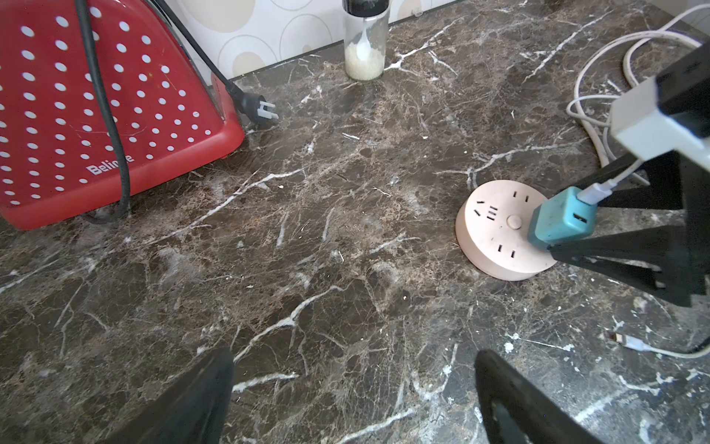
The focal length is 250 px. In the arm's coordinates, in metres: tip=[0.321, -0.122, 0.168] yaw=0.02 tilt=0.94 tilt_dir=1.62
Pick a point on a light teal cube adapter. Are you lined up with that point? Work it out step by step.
Light teal cube adapter: pixel (563, 219)
Where the gripper would land, going straight down: (358, 359)
Offset right in the image: about 0.173 m
Offset up in the image: about 0.097 m
Image right, in the arm's axes = (cos(yaw), sin(yaw)) = (cos(0.02), sin(0.02)) = (1.000, 0.020)
Image up, in the arm's axes = (-sin(yaw), cos(yaw)) = (-0.020, 1.000)
Move = offset right * image right + offset up * image up = 0.173 * (1.000, 0.020) + 0.097 * (-0.020, 1.000) = (0.171, 0.100) m
New position = tip + move = (0.321, -0.122) + (0.171, 0.100) = (0.492, -0.022) m
Length of the move = sqrt(0.171^2 + 0.100^2) = 0.198 m
Lined up (within 0.02 m)? 0.198 >= 0.02, so no
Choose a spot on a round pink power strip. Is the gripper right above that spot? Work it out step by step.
Round pink power strip: pixel (494, 216)
Where the gripper would land, going straight down: (358, 359)
Offset right in the image: about 0.147 m
Offset up in the image: about 0.125 m
Image right, in the arm's axes = (cos(yaw), sin(yaw)) = (cos(0.02), sin(0.02)) = (1.000, 0.020)
Image up, in the arm's axes = (-sin(yaw), cos(yaw)) = (-0.020, 1.000)
Move = offset right * image right + offset up * image up = 0.147 * (1.000, 0.020) + 0.125 * (-0.020, 1.000) = (0.144, 0.128) m
New position = tip + move = (0.321, -0.122) + (0.144, 0.128) = (0.465, 0.006) m
Length of the move = sqrt(0.144^2 + 0.128^2) = 0.193 m
Lined up (within 0.02 m)? 0.193 >= 0.02, so no
